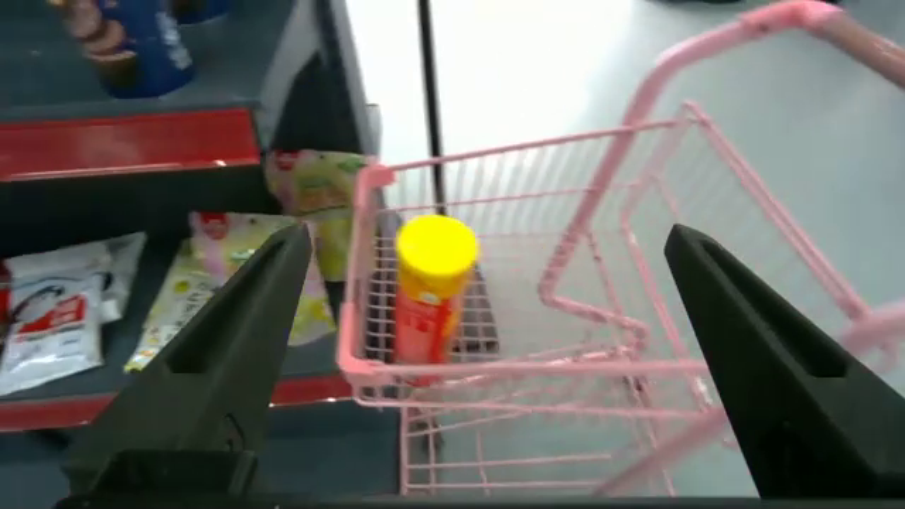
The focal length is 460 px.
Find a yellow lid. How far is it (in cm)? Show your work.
Location: (434, 239)
Endpoints: (403, 225), (469, 269)
Size in the image = √((469 − 403)² + (269 − 225)²) = 79 px
Real size ≈ 6.9 cm
Depth = focal length × real size / size in the image = 460 × 6.9 / 79 = 40.2 cm
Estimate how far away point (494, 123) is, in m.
2.040
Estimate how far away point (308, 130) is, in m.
0.684
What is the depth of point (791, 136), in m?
1.947
